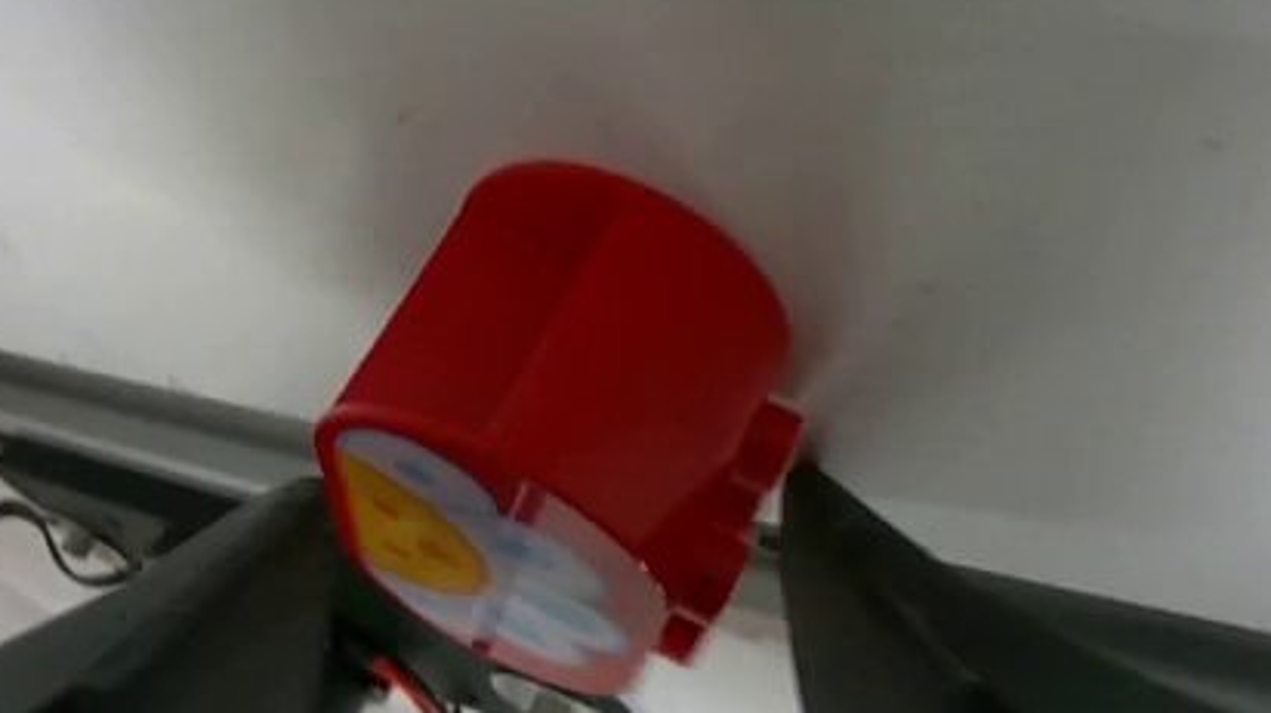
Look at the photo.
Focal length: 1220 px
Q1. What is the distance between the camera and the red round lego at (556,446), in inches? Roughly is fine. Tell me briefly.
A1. The z-distance from the camera to the red round lego at (556,446) is 4 in.

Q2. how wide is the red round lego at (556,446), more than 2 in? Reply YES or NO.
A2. NO

